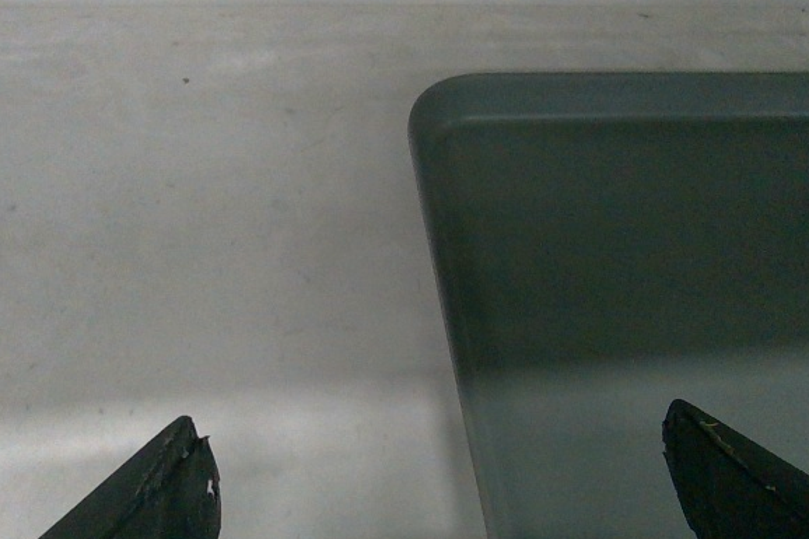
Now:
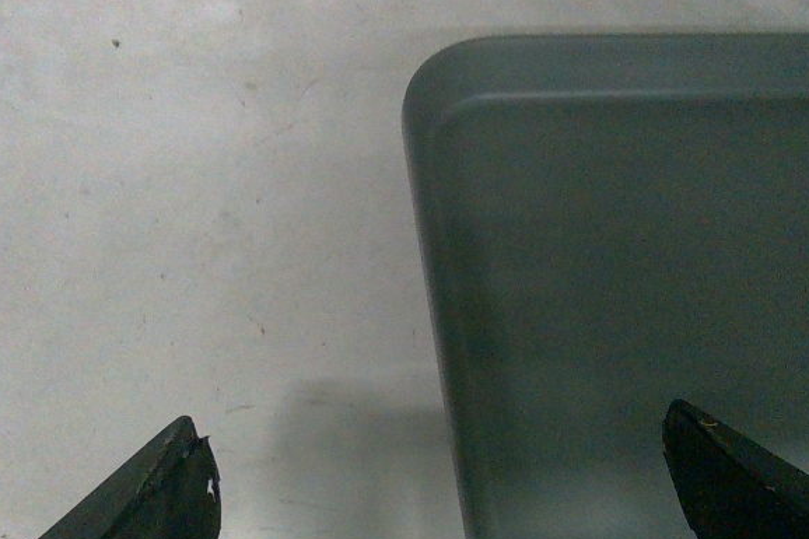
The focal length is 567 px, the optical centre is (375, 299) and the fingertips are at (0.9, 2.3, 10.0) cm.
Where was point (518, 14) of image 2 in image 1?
[493, 59]
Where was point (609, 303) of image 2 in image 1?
[577, 279]
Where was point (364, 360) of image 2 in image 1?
[383, 304]
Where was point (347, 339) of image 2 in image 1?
[370, 290]
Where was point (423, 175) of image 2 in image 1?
[426, 175]
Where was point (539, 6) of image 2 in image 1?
[510, 53]
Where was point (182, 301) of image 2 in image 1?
[245, 262]
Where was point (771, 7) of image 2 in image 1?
[692, 54]
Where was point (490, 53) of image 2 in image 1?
[474, 87]
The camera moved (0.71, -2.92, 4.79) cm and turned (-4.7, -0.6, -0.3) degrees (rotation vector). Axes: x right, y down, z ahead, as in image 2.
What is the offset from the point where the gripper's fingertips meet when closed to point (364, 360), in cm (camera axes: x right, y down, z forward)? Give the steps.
Match in image 1: (383, 304)
Lens distortion: small
With the camera's turn undone = (383, 304) rotated by (4.7, 0.6, 0.3) degrees = (389, 257)
Shift in y = 257 - 360 = -103 px
Pixels from centre = 257 - 299 = -42 px
Depth = (focal length * move down - pixels from centre * move ahead) / shift = (567 * (-2.92) - (-42) * 4.79) / (-103) = (-1655.64 - (-201.18)) / (-103) = -1454.46 / (-103) = 14.1 cm
Right of the camera = (x - centre x) * depth / focal length = (364 - 375) * 14.1 / 567 = -0.3 cm
Down from the camera = (y - centre y) * depth / focal length = (360 - 299) * 14.1 / 567 = 1.5 cm
Offset = (right, down, depth) - fingertips = (-0.3, 1.5, 14.1) - (0.9, 2.3, 10.0) = (-1.2, -0.8, 4.1) cm
Would closing now pinch that exact spot? no
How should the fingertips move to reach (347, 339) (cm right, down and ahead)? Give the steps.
Match in image 1: (370, 290)
Lens distortion: small
With the camera's turn undone = (370, 290) rotated by (4.7, 0.6, 0.3) degrees = (376, 243)
Shift in y = 243 - 339 = -96 px
Pixels from centre = 243 - 299 = -56 px
Depth = (focal length * move down - pixels from centre * move ahead) / shift = (567 * (-2.92) - (-56) * 4.79) / (-96) = (-1655.64 - (-268.24)) / (-96) = -1387.4 / (-96) = 14.5 cm
Right of the camera = (x - centre x) * depth / focal length = (347 - 375) * 14.5 / 567 = -0.7 cm
Down from the camera = (y - centre y) * depth / focal length = (339 - 299) * 14.5 / 567 = 1.0 cm
Offset = (right, down, depth) - fingertips = (-0.7, 1.0, 14.5) - (0.9, 2.3, 10.0) = (-1.6, -1.3, 4.5) cm
Would closing now pinch that exact spot? no
